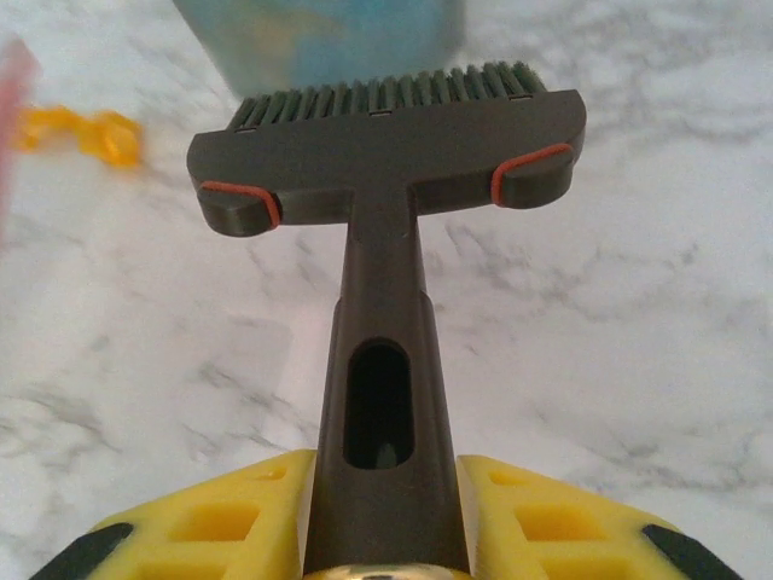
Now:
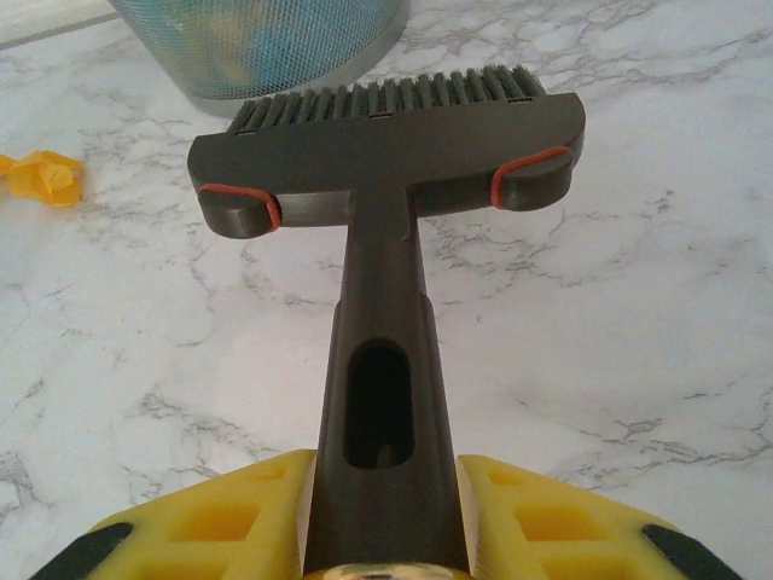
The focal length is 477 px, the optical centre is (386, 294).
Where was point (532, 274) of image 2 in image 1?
[563, 304]
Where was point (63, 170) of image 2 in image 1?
[127, 134]
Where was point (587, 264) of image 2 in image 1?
[613, 302]
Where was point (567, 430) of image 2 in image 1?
[577, 446]
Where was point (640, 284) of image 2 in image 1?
[657, 327]
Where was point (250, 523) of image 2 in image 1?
on the gripper
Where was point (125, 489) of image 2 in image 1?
[186, 446]
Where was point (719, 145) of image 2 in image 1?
[746, 208]
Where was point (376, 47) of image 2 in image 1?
[440, 55]
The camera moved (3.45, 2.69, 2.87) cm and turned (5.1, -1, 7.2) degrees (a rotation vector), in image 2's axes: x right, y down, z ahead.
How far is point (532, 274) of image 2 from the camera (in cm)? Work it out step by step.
Match in image 1: (563, 304)
Lens distortion: small
Corrected for the turn = (563, 304) rotated by (-5.1, 1, -7.2) degrees = (576, 324)
Parallax in y = 324 − 274 = 50 px
Pixels from centre = 324 − 294 = 30 px
Depth = (focal length × move down − pixels from centre × move ahead) ÷ parallax = (477 × 2.69 − 30 × 2.87) ÷ 50 = (1283.13 − 86.1) ÷ 50 = 1197.03 ÷ 50 = 23.9 cm
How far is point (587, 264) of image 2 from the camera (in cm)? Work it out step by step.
Match in image 1: (613, 302)
Lens distortion: small
Corrected for the turn = (613, 302) rotated by (-5.1, 1, -7.2) degrees = (626, 315)
Parallax in y = 315 − 264 = 51 px
Pixels from centre = 315 − 294 = 21 px
Depth = (focal length × move down − pixels from centre × move ahead) ÷ parallax = (477 × 2.69 − 21 × 2.87) ÷ 51 = (1283.13 − 60.27) ÷ 51 = 1222.86 ÷ 51 = 24.0 cm
